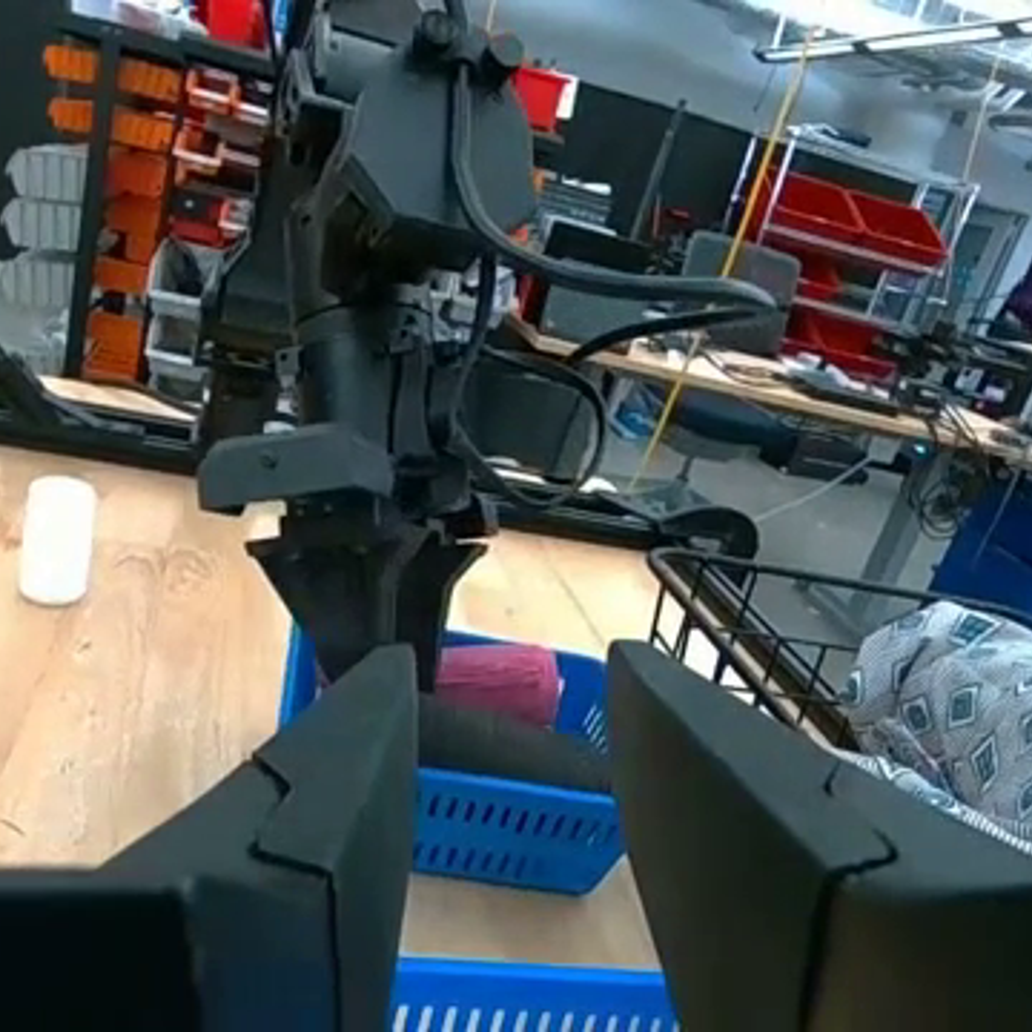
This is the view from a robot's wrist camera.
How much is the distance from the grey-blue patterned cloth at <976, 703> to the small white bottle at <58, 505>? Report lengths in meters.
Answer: 0.435 m.
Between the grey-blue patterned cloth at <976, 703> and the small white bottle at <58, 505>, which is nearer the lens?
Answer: The grey-blue patterned cloth.
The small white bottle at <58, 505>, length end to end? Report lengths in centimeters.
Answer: 6.9 cm.
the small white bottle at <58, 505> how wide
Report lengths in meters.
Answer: 0.034 m.
